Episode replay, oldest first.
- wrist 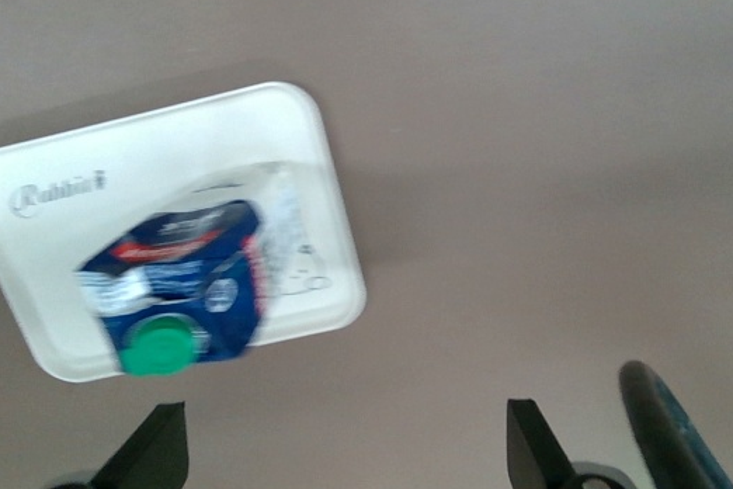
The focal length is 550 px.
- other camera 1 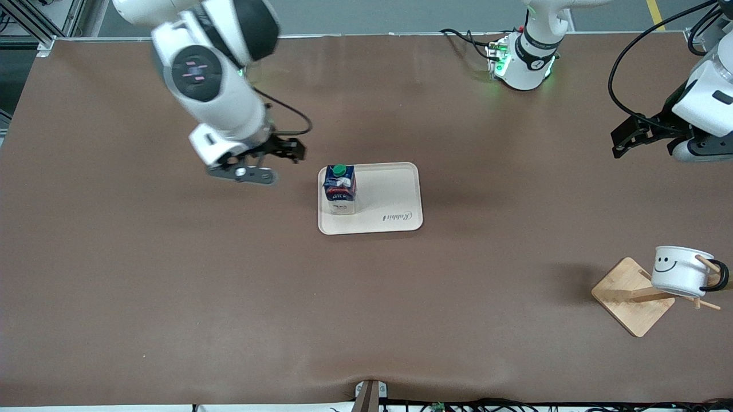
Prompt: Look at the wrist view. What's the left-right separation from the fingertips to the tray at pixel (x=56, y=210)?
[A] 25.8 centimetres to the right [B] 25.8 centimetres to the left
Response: B

